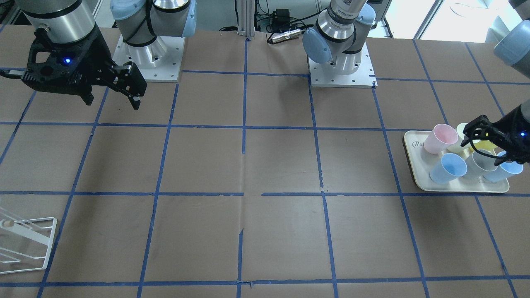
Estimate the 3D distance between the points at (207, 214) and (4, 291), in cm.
50.4
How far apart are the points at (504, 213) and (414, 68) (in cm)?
60.7
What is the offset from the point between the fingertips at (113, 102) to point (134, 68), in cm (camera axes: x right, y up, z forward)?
7.4, 4.6, -7.4
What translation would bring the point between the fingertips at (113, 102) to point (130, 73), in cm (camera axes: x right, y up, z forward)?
7.3, 3.3, -8.6
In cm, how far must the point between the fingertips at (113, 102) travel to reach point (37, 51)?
17.2
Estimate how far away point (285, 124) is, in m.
0.987
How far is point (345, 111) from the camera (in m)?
1.030
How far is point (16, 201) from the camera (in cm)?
80.6
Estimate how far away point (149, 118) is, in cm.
97.5
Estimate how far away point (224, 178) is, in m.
0.872
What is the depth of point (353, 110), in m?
1.033
